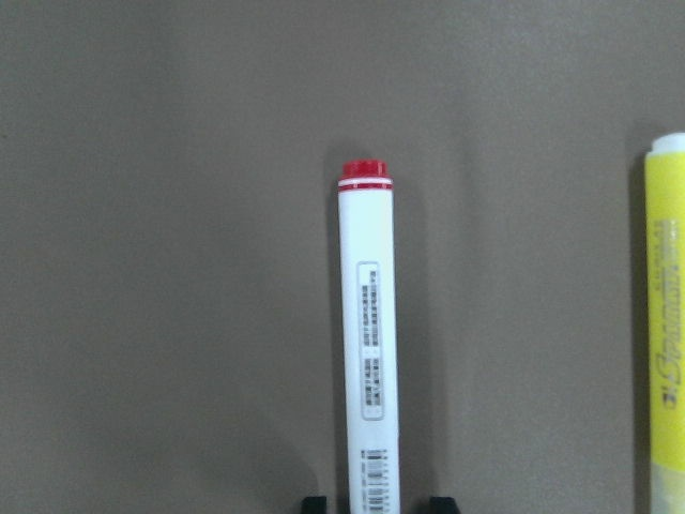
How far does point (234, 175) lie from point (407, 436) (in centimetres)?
9.9

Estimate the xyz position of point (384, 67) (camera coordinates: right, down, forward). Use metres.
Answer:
(0.013, -0.060, 0.155)

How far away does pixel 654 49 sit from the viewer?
0.155 meters

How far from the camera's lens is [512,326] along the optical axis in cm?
15.7

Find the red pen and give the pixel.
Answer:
(369, 354)

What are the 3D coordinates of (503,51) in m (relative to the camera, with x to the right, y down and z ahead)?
(0.050, -0.065, 0.155)

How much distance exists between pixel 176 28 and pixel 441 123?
0.287ft

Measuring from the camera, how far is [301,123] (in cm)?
15.5

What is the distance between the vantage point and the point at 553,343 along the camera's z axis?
0.157 metres

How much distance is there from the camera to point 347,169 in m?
0.146

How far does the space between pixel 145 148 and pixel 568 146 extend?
13.3 cm

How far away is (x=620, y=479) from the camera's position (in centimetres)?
15.8

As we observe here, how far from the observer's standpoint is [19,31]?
153 millimetres

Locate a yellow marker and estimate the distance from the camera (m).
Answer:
(666, 321), 0.149 m

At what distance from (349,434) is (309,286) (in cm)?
4.6

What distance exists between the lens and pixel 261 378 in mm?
156
